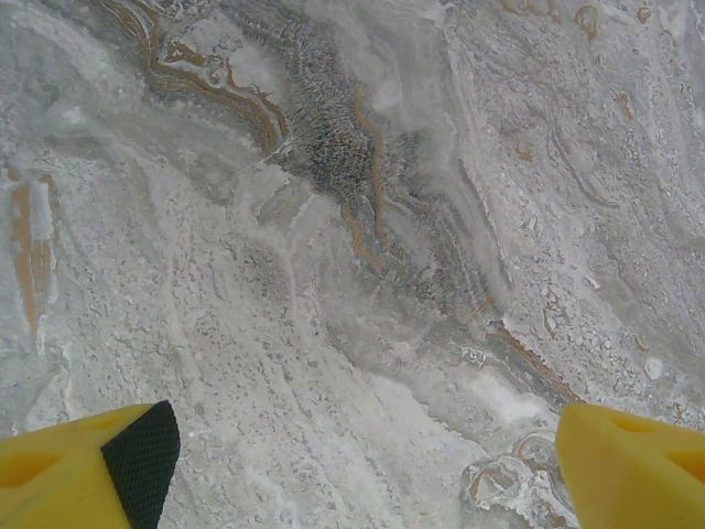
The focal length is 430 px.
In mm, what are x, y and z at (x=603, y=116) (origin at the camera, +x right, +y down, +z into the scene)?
(116, -70, 202)

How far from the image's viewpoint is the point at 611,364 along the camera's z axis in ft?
0.653

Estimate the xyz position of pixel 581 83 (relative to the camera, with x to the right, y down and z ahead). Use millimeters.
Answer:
(104, -85, 200)

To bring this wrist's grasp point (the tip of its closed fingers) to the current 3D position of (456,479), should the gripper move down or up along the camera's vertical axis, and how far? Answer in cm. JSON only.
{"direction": "down", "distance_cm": 5.4}

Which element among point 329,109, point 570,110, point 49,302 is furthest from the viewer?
point 570,110

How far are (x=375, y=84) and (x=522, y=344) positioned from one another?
0.415 ft

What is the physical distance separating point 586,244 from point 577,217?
0.51 inches

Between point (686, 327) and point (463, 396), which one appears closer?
point (463, 396)

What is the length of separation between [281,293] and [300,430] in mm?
52

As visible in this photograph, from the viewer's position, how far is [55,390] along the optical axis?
14.3 centimetres

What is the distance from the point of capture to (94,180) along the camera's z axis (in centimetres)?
14.8

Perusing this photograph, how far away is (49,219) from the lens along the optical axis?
144mm

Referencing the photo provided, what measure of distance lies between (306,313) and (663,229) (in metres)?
0.178

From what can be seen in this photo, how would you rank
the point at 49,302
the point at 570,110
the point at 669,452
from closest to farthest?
the point at 669,452 < the point at 49,302 < the point at 570,110

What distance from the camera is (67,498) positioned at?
0.062 metres

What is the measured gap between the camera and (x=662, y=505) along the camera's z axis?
0.061 metres

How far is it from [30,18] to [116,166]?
0.056 m

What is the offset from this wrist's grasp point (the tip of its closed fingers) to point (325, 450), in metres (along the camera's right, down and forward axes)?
(-0.014, 0.036, 0.072)

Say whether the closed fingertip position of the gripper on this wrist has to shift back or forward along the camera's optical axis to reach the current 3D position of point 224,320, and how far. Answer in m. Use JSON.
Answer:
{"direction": "forward", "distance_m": 0.064}

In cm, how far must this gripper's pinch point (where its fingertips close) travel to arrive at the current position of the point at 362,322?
7.8

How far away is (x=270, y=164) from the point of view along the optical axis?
16.3 cm

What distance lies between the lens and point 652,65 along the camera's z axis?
0.691 ft

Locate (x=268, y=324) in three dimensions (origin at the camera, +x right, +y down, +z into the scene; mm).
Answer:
(-33, 22, 161)

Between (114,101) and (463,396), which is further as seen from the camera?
(463,396)

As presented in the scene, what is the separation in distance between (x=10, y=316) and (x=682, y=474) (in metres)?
0.179

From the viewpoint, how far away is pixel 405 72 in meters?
0.178

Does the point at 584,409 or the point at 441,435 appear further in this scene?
the point at 441,435
